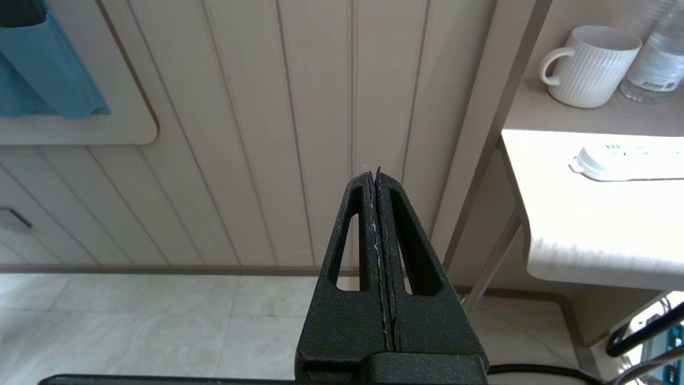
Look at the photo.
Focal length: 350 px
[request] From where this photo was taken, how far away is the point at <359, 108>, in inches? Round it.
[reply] 29
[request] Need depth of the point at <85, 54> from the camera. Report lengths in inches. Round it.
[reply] 25
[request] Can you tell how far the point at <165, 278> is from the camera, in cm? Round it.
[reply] 121
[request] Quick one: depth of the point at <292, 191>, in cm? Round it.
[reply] 93
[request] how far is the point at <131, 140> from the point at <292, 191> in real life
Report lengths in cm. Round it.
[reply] 39
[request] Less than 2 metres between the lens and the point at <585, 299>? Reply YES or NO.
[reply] YES
